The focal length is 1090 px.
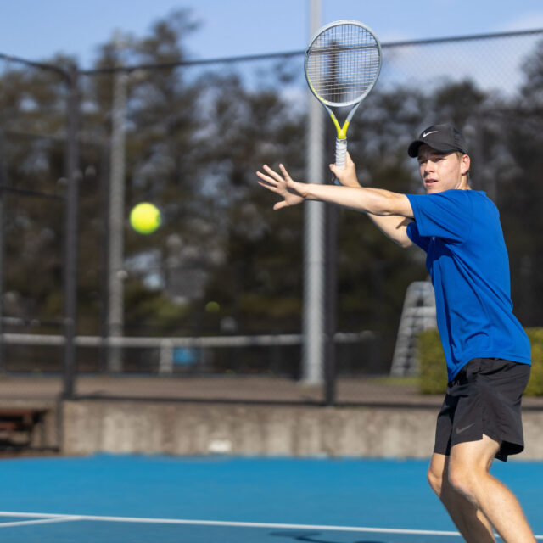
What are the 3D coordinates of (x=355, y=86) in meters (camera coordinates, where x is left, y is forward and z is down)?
(-0.42, 5.41, -0.92)

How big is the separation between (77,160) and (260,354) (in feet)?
28.6

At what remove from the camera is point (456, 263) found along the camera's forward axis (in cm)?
423

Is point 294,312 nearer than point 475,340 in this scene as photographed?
No

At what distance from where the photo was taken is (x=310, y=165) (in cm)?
1323

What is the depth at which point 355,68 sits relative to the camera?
17.9 ft

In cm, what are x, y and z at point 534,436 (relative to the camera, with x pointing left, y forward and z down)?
(-217, 904, 136)

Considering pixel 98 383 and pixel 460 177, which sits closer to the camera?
pixel 460 177

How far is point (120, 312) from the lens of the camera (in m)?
22.1

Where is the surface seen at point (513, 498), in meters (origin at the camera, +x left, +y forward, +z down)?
(-0.88, 3.99, 0.83)

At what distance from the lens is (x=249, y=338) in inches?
685

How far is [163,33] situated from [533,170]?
1524cm

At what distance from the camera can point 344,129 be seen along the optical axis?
15.6 ft

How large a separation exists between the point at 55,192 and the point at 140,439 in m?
18.9

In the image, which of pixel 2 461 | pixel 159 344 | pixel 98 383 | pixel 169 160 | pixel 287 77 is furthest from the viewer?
pixel 169 160

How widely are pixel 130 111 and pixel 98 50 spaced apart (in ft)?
13.2

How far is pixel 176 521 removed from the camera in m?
6.48

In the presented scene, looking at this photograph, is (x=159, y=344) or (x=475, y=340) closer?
(x=475, y=340)

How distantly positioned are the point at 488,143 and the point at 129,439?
56.7ft

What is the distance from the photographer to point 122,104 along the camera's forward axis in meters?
26.8

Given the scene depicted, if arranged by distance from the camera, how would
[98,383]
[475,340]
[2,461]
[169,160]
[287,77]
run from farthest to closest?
[169,160] → [287,77] → [98,383] → [2,461] → [475,340]

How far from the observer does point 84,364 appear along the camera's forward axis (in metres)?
21.0

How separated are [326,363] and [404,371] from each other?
764 cm
